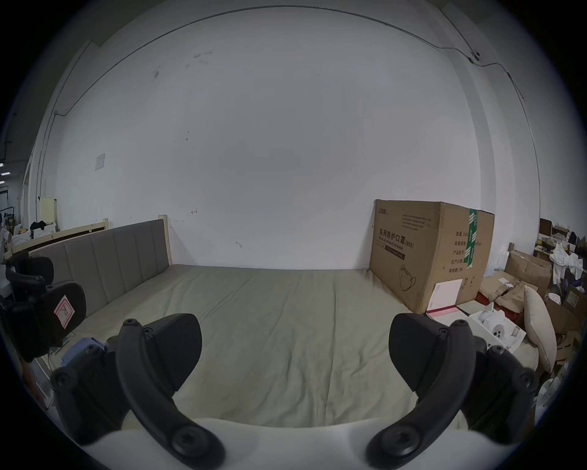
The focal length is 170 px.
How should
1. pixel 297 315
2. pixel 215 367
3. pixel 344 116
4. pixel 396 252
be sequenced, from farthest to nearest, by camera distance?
pixel 344 116
pixel 396 252
pixel 297 315
pixel 215 367

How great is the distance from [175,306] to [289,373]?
0.572m

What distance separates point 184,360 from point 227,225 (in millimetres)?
1122

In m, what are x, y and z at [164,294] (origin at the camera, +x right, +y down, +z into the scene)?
(-0.654, 0.302, 0.691)

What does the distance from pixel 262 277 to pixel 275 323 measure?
17.27 inches

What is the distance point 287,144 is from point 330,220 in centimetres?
56.8

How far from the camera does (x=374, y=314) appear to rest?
634 millimetres

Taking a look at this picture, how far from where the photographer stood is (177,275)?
93.7 cm

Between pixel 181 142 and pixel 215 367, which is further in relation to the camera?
pixel 181 142

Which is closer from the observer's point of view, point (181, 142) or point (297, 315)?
point (297, 315)

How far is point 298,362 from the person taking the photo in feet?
1.352

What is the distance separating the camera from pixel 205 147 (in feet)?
3.289

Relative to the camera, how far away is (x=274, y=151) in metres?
1.023

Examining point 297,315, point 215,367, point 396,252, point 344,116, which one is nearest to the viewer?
point 215,367

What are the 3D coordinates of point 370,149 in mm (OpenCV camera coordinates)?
(523, -583, 1015)

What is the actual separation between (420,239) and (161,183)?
1662mm

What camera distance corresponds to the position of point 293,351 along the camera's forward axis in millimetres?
459

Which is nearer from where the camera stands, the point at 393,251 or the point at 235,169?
the point at 393,251

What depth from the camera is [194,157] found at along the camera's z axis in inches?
39.84

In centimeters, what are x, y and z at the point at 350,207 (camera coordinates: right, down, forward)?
(37.8, -18.1, 110.1)

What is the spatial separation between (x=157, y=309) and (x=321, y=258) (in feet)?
3.285

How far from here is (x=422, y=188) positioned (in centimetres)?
103.9

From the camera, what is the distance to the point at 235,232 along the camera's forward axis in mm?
1114
